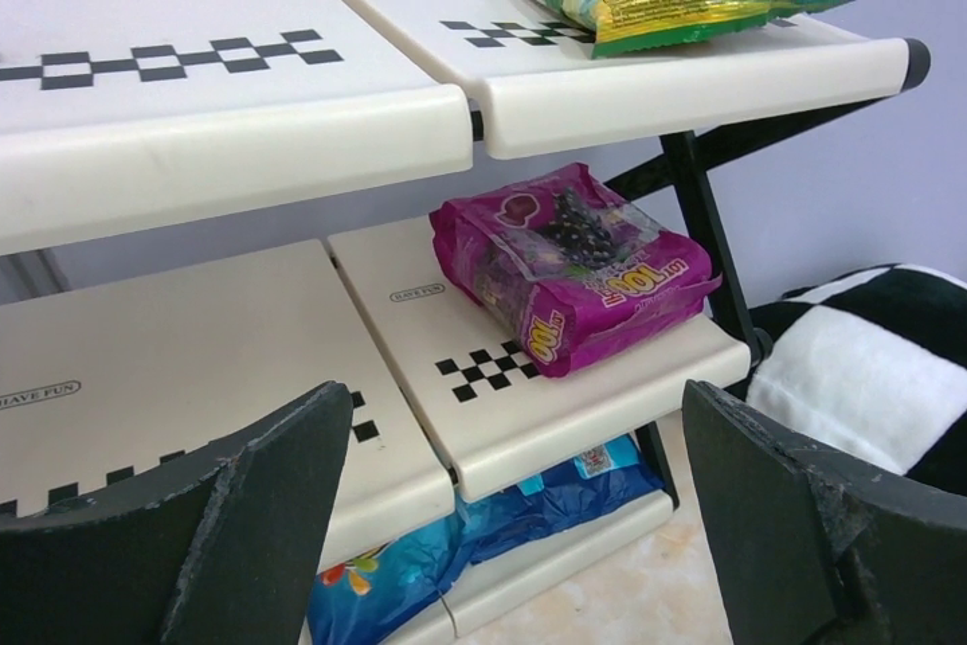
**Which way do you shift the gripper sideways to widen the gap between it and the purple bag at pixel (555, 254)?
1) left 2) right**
1

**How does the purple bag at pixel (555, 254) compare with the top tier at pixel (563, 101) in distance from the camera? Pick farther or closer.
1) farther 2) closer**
1

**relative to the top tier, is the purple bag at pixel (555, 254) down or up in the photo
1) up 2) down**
2

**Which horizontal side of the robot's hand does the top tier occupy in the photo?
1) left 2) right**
2

